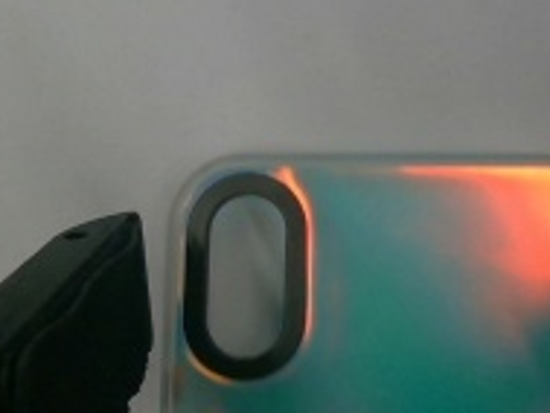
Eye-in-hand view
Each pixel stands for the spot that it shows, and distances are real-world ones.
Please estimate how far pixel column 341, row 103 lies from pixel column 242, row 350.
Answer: 49 mm.
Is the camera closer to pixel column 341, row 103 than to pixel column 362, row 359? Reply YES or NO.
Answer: NO.
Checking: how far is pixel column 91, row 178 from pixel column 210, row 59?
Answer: 31 mm.
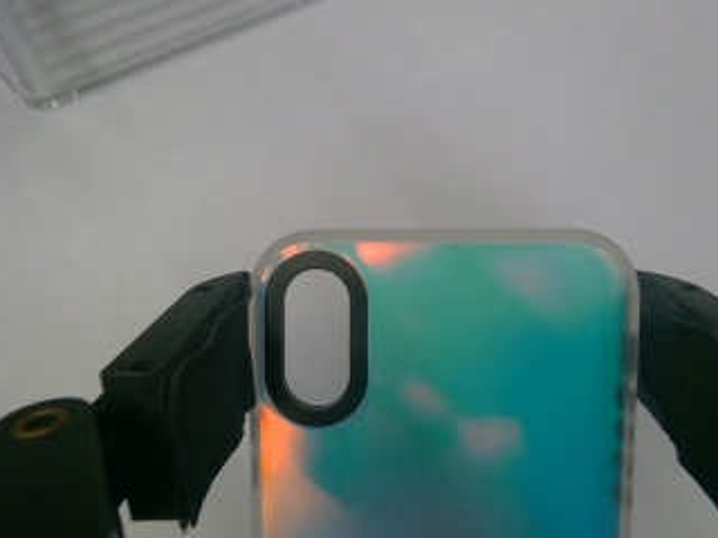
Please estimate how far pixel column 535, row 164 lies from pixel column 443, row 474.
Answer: 131 mm.
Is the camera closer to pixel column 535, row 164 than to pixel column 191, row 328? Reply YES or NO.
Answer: NO.
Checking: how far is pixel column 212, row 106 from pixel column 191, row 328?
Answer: 141 mm.
